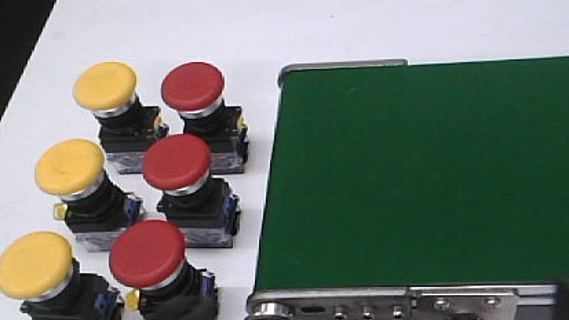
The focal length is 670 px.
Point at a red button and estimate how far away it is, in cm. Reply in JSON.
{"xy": [193, 86], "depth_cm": 40.7}
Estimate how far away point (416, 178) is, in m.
0.363
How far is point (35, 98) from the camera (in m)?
0.517
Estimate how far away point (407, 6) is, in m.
0.546
